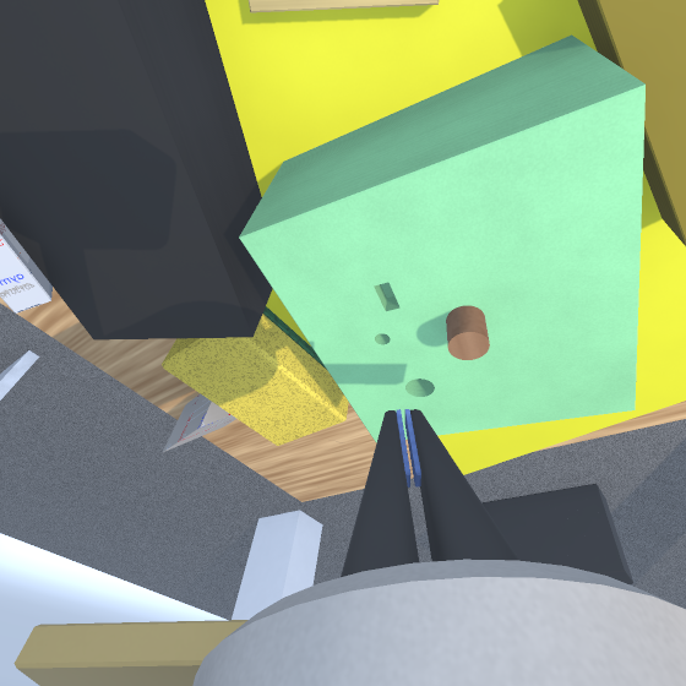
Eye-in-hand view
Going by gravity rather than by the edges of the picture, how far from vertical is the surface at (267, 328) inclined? About 1°
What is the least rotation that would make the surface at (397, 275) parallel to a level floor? About 0°
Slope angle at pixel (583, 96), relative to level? About 90°
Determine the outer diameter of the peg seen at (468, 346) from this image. About 1.4 cm
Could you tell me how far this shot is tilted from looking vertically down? About 45°
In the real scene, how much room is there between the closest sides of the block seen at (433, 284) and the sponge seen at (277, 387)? About 3.5 cm
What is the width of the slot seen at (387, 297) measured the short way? About 0.6 cm
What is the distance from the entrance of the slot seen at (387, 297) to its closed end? About 0.8 cm
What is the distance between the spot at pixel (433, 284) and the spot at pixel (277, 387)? About 13.7 cm
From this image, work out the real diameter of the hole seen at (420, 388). About 1.3 cm
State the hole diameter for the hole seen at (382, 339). About 0.6 cm
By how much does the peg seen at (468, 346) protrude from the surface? About 1.4 cm
